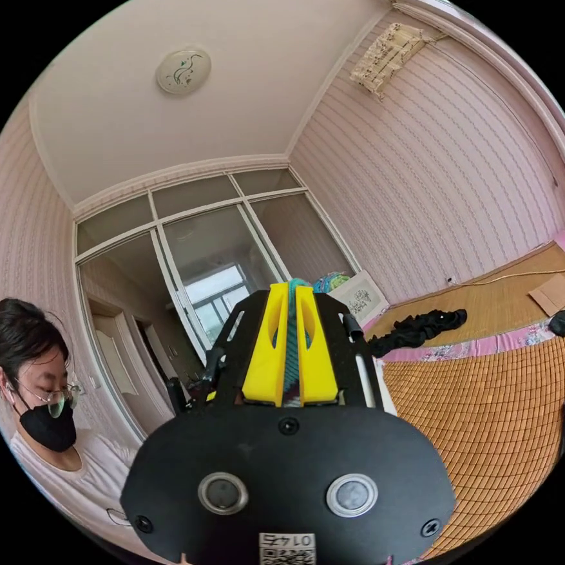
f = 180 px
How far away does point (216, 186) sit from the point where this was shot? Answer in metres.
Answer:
1.92 m
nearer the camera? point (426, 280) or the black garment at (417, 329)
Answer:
the black garment at (417, 329)
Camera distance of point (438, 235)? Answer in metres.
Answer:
1.21 m
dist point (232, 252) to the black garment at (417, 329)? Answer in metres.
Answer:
1.70 m
